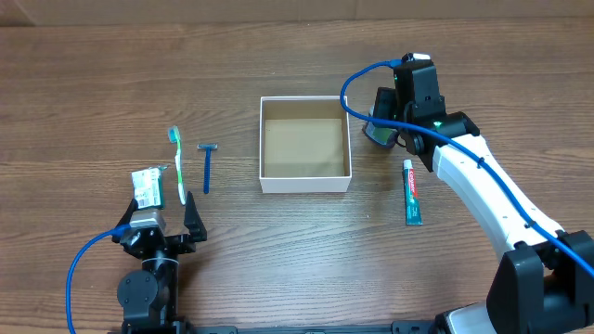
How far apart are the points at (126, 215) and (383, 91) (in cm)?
49.1
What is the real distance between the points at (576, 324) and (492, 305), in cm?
8.3
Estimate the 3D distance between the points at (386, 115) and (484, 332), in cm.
37.7
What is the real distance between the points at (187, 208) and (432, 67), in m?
0.45
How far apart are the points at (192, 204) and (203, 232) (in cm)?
5.5
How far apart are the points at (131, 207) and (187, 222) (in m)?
0.12
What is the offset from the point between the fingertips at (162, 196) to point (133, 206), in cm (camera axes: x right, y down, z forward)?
-4.7, 1.7, -1.5
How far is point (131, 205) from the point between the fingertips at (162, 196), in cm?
5.4
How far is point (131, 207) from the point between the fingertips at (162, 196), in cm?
5.5
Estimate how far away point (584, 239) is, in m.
0.43
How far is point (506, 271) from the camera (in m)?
0.44
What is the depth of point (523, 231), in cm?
45.1
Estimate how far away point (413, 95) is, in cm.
62.4
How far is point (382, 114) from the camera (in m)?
0.75
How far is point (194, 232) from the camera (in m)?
0.71
